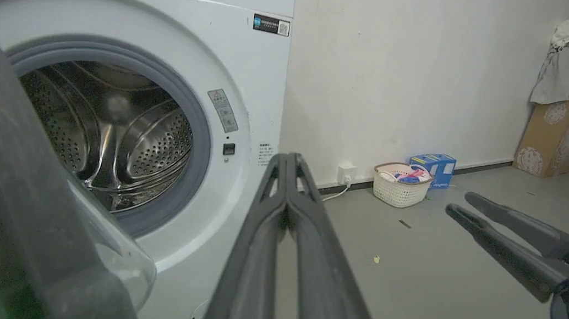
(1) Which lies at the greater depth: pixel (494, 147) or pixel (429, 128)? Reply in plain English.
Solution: Looking at pixel (494, 147) and pixel (429, 128), the one further back is pixel (494, 147).
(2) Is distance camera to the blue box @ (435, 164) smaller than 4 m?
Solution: yes
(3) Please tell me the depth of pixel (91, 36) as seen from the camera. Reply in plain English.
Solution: Pixel (91, 36) sits 0.35 m from the camera.
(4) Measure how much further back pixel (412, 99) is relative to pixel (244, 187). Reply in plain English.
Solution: From the viewpoint, pixel (412, 99) is farther than pixel (244, 187) by approximately 0.86 m.
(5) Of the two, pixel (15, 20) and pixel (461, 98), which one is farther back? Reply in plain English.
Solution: Checking pixel (15, 20) against pixel (461, 98), the farther from the camera turns out to be pixel (461, 98).
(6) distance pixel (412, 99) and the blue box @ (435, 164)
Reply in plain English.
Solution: Taking depth into account, pixel (412, 99) and the blue box @ (435, 164) are 0.42 m apart.
